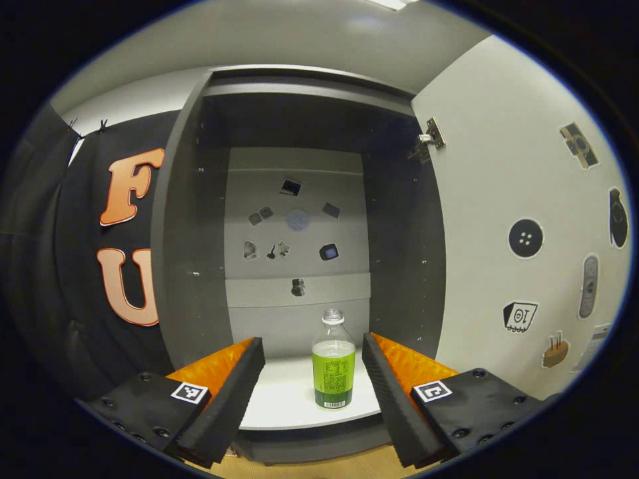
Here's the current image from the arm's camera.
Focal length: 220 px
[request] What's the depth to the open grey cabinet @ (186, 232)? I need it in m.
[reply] 0.226m
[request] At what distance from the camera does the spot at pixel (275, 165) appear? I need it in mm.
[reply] 492mm
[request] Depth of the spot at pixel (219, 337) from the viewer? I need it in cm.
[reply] 31.0cm
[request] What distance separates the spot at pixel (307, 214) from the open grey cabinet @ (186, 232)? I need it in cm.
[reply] 30.7cm
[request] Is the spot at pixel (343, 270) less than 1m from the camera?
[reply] yes
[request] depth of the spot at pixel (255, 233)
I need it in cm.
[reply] 46.0cm
